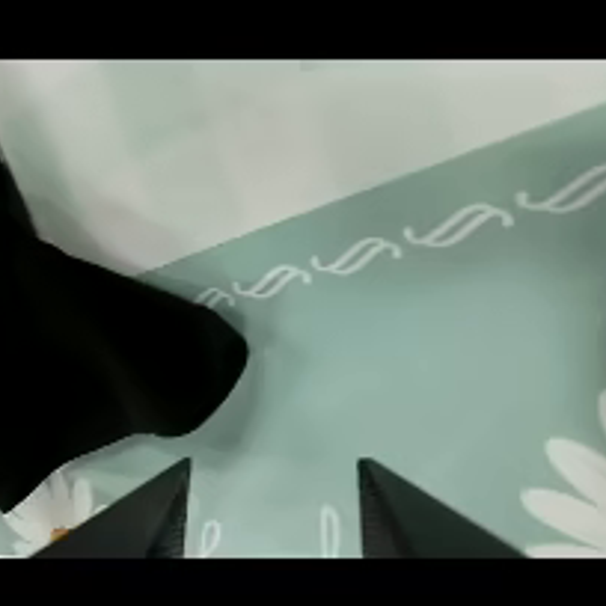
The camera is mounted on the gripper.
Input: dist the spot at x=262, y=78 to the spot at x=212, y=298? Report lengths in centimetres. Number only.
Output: 8.4
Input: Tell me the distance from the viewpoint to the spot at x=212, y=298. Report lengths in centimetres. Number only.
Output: 26.5
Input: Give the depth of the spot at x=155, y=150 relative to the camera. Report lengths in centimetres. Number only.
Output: 25.9
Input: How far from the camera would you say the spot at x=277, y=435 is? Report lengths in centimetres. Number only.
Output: 26.8
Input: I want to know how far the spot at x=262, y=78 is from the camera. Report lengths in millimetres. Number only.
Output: 228
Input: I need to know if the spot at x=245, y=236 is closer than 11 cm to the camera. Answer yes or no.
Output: no
